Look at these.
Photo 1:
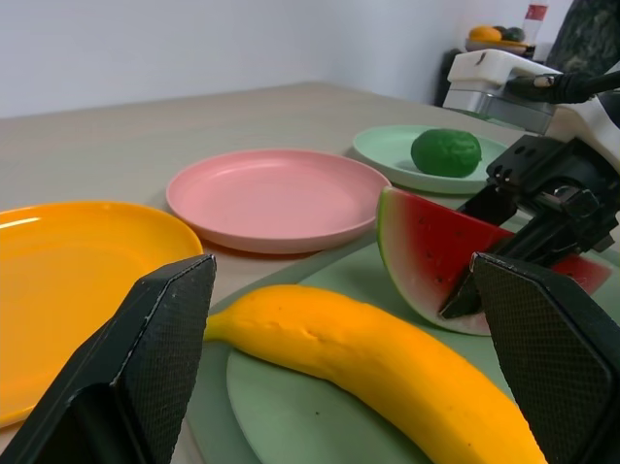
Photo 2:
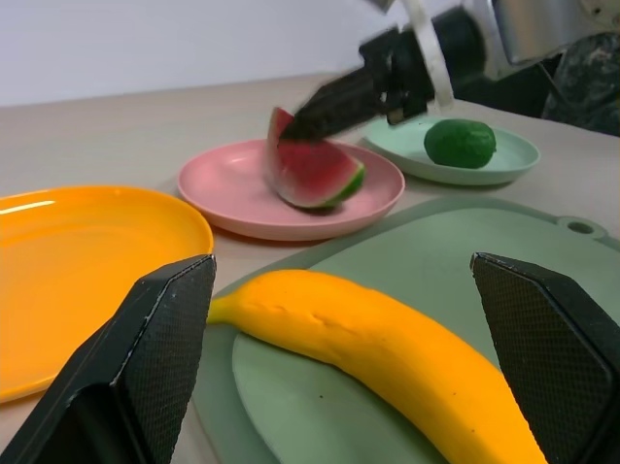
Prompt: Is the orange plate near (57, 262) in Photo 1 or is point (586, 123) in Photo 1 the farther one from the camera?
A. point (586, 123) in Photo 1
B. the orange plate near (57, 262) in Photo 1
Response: B

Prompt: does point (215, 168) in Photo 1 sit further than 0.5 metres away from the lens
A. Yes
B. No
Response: B

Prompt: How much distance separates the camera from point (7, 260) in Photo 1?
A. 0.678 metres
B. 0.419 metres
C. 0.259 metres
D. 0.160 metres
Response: C

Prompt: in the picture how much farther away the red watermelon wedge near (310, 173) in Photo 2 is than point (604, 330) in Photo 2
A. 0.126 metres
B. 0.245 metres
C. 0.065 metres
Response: B

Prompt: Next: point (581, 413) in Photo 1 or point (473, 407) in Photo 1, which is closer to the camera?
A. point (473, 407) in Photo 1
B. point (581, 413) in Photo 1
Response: B

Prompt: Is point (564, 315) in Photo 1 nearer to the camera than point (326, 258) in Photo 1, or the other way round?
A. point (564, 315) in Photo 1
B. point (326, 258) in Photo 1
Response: A

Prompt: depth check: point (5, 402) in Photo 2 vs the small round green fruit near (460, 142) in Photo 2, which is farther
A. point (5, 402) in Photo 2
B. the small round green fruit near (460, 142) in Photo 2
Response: B

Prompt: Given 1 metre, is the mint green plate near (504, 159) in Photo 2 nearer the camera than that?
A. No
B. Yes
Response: B

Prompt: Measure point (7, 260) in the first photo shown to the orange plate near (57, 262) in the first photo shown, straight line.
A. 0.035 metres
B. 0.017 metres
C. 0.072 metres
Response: A

